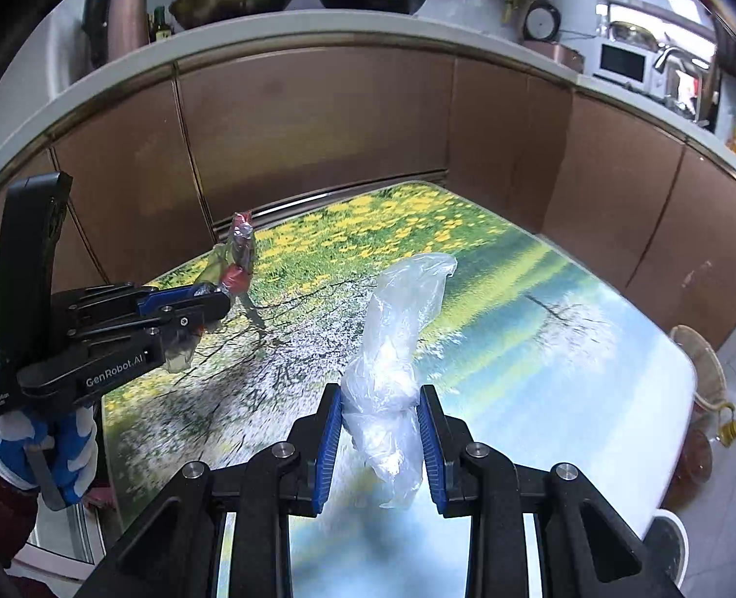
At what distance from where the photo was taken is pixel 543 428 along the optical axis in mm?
194

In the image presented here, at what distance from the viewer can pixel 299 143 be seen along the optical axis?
49.8 centimetres

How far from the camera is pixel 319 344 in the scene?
26.8cm

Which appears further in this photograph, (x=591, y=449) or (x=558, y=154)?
(x=558, y=154)

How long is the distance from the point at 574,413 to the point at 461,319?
0.142 m

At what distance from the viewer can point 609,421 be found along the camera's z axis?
0.607 ft

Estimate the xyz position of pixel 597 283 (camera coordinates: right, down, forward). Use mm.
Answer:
(307, -25, 318)

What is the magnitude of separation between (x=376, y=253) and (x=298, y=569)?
334 mm

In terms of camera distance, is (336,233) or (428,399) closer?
(428,399)

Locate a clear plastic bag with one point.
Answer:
(407, 316)

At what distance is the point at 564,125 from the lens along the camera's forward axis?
0.773 m

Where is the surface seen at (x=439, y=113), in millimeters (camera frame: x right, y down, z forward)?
(159, -428, 583)

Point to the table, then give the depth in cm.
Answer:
(543, 350), 25.0 cm

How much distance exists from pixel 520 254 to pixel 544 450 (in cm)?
26.4

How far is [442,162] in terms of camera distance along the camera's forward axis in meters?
0.678

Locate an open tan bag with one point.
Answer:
[704,374]

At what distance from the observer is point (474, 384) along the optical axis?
0.231 metres

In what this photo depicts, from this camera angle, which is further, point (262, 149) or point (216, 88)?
point (262, 149)

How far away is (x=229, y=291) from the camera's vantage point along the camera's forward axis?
0.633ft
